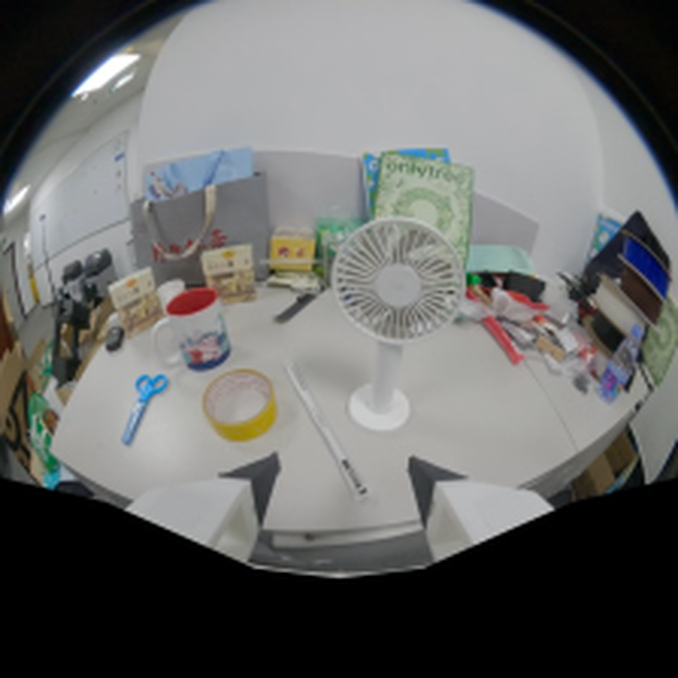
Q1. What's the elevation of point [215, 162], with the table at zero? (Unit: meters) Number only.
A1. 0.294

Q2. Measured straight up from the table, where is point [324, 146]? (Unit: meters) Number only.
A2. 0.311

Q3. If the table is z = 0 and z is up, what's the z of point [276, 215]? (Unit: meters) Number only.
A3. 0.139

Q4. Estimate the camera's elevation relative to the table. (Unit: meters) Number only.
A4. 0.246

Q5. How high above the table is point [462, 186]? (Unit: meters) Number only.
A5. 0.245

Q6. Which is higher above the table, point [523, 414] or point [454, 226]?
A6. point [454, 226]

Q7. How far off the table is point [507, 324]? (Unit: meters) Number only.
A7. 0.020

